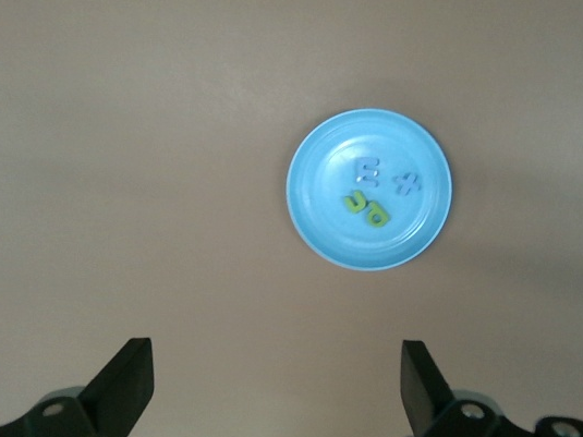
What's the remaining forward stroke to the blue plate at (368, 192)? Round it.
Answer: 38 centimeters
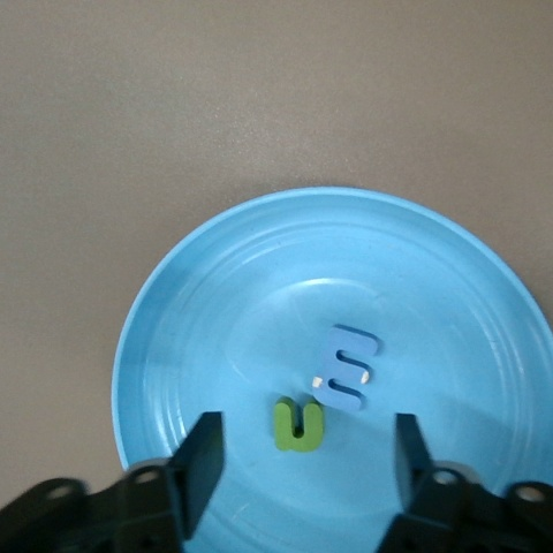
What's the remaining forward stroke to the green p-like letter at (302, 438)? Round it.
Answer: 5 centimeters
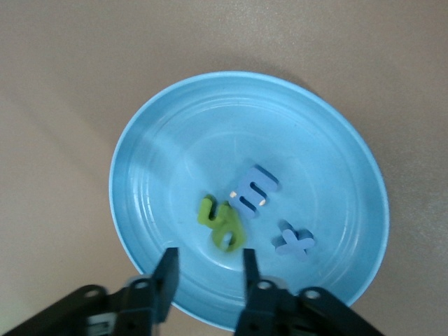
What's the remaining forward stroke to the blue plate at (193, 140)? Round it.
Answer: 4 centimeters
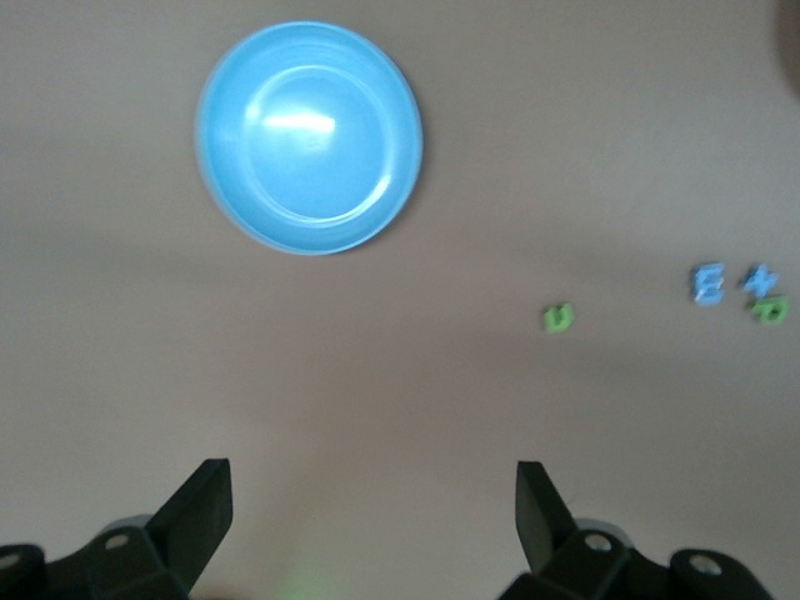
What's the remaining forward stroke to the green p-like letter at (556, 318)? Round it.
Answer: 33 centimeters
